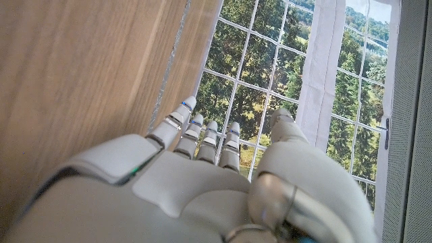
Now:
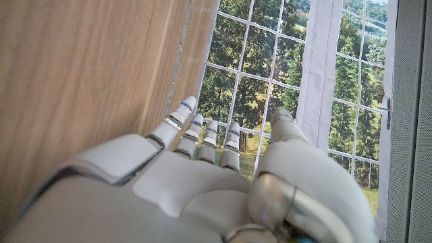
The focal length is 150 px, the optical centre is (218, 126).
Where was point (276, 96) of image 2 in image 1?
[274, 107]
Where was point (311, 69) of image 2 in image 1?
[311, 83]
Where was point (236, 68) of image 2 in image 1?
[234, 76]
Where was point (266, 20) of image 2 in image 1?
[268, 30]
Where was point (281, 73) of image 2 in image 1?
[280, 84]
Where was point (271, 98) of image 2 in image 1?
[269, 110]
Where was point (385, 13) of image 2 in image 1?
[387, 32]
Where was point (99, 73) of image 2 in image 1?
[50, 84]
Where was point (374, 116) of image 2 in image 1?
[373, 135]
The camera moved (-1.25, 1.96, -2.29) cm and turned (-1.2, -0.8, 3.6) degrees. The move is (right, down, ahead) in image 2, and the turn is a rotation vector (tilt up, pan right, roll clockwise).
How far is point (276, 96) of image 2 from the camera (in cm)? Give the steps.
Same point in image 1: (274, 107)
Lens distortion: small
Without the rotation = (274, 107) rotated by (1.2, 0.8, -3.6) degrees = (275, 100)
Disparity in y = 100 - 96 = 4 px, too small to triangulate
Depth ≈ 58.4 cm
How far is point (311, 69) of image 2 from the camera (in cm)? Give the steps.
Same point in image 1: (311, 83)
Lens distortion: small, but non-square pixels can throw off triangulation
Depth ≈ 61.3 cm
